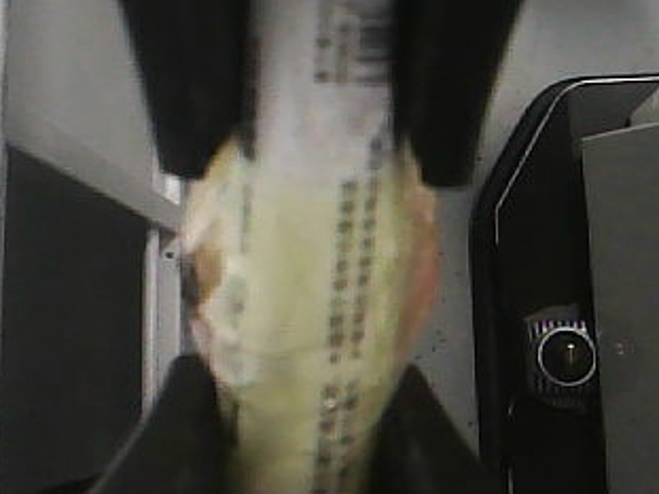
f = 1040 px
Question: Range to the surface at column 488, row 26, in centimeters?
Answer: The surface at column 488, row 26 sits about 7.9 cm away.

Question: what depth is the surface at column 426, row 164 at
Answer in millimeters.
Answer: 88 mm or so.

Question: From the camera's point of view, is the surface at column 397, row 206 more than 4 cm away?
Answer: Yes.

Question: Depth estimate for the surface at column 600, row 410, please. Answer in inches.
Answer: The depth is 35.3 in.

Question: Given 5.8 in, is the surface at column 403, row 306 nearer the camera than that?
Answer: Yes.

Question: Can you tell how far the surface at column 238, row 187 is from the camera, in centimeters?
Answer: Roughly 9.0 cm.

